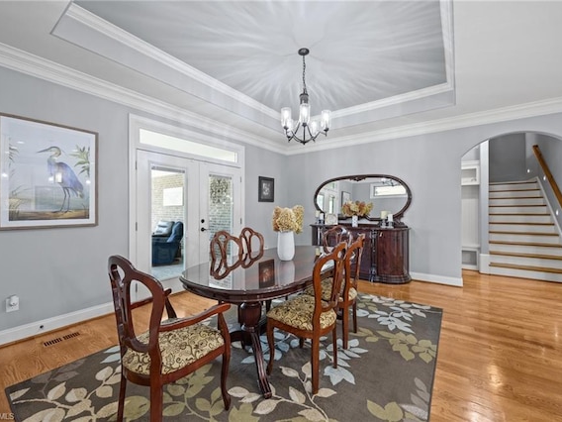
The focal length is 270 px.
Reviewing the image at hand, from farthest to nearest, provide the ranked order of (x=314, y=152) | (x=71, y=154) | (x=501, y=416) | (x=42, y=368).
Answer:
(x=314, y=152), (x=71, y=154), (x=42, y=368), (x=501, y=416)

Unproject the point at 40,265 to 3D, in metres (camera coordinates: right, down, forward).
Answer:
(-2.29, 0.52, 2.63)

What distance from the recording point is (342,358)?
2.11 m

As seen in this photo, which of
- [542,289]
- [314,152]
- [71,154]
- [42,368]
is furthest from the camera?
[314,152]

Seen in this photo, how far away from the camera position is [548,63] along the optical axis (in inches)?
100

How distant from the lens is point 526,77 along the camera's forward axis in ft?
9.17

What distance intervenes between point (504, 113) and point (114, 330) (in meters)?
5.38

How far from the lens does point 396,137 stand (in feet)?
14.6

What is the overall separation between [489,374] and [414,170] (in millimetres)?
3119

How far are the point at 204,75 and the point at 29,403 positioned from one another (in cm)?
332

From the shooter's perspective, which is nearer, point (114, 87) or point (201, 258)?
point (114, 87)

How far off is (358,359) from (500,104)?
3.66 metres

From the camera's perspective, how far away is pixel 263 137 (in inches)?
197

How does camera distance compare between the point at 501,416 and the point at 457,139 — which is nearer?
the point at 501,416

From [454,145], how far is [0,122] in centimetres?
528

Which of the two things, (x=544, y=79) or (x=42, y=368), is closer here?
(x=42, y=368)

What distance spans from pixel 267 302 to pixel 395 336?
124 cm

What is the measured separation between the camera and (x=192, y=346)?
147 cm

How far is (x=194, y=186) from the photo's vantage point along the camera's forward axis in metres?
3.99

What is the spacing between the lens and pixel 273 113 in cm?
446

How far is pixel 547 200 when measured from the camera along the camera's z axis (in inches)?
208

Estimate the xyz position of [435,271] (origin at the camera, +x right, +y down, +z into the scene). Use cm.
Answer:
(243, 95, 415)

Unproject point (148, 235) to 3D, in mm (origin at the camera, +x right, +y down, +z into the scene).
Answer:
(-1673, 307, 3473)
